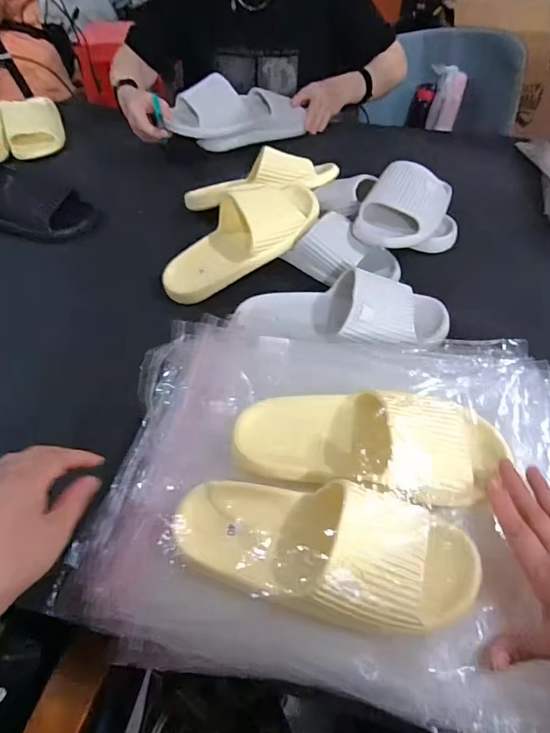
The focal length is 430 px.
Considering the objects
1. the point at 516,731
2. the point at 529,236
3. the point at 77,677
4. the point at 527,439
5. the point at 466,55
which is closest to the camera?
the point at 516,731

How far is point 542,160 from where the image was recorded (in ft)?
2.528

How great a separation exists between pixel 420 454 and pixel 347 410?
0.092 m

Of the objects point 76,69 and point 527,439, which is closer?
point 527,439

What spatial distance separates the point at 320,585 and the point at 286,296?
0.381 meters

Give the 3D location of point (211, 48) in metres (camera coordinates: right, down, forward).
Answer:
(-0.133, -0.681, 0.986)

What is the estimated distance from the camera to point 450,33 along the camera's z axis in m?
1.265

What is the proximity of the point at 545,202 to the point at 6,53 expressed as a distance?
1.264 m

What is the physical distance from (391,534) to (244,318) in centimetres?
34.0

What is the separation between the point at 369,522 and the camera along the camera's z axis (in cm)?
33.6

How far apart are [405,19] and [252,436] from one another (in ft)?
8.142

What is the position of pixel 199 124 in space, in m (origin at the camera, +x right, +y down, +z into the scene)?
(-0.139, -0.449, 0.848)

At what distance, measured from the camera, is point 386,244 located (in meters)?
0.617

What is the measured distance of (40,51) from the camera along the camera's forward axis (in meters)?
1.179

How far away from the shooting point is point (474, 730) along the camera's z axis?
29.0 centimetres

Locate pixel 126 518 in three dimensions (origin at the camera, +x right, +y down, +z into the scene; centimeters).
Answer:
(-14.1, 14.7, 41.0)

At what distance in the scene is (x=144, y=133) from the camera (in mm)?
833

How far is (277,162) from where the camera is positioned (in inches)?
28.09

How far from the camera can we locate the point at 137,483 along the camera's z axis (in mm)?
433

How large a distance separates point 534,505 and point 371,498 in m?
0.150

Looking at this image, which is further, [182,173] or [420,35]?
[420,35]

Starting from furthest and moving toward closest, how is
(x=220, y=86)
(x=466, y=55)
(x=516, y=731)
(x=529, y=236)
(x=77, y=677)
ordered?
(x=466, y=55), (x=220, y=86), (x=529, y=236), (x=77, y=677), (x=516, y=731)

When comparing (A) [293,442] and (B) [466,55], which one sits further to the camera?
(B) [466,55]
